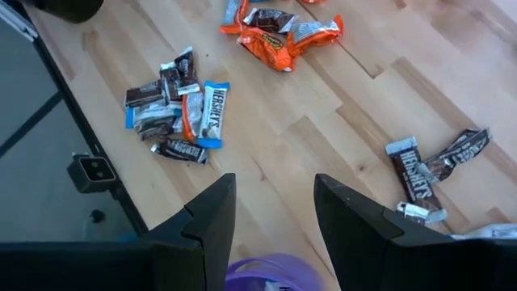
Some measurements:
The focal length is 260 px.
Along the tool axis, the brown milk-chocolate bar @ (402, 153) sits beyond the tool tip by 6.7 inches.
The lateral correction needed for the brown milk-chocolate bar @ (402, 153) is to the right.
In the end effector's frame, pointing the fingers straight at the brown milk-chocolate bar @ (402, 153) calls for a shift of 5.9 inches right and 2.1 inches down.
